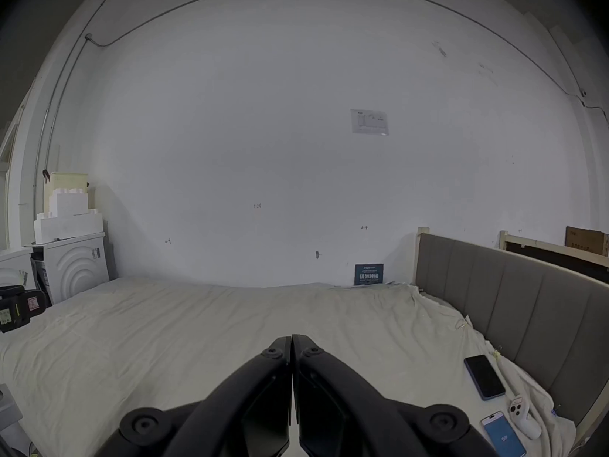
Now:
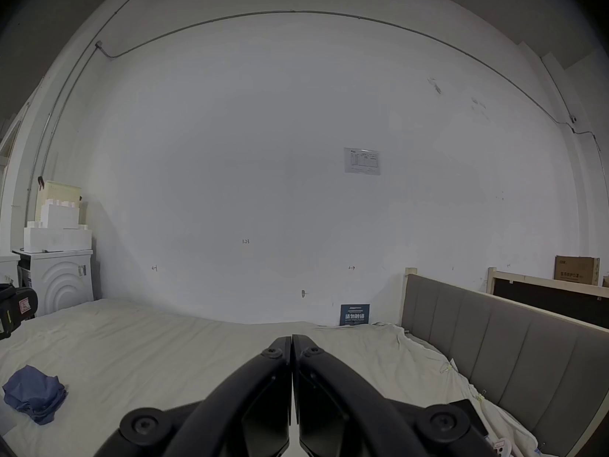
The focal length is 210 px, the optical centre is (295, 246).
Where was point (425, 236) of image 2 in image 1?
[436, 196]
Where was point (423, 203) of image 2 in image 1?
[433, 162]
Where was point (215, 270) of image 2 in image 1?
[229, 237]
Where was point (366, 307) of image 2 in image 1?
[380, 267]
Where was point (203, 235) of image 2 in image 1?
[214, 203]
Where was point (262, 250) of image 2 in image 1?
[274, 213]
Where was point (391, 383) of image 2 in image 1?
[408, 338]
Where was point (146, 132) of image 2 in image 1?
[148, 110]
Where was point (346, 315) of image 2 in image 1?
[360, 275]
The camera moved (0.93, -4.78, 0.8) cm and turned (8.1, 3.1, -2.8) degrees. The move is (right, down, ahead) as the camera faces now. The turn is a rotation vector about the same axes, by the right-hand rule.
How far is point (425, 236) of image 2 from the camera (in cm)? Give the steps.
In image 1: (436, 196)
Lens distortion: too large to triangulate
Depth ≈ 116.6 cm
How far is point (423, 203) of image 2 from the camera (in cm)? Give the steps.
In image 1: (433, 162)
Lens distortion: too large to triangulate
Depth ≈ 116.3 cm
